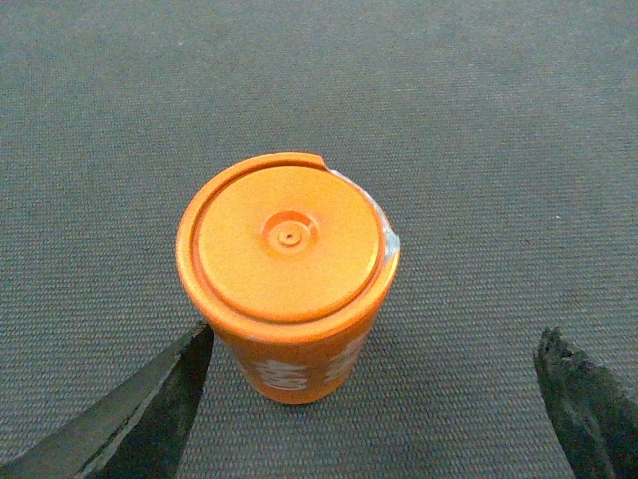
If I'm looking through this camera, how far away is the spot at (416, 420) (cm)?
13.7 centimetres
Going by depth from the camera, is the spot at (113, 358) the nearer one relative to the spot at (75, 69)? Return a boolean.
true
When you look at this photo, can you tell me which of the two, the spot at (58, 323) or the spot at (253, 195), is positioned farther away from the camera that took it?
the spot at (58, 323)
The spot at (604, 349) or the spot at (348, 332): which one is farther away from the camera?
the spot at (604, 349)
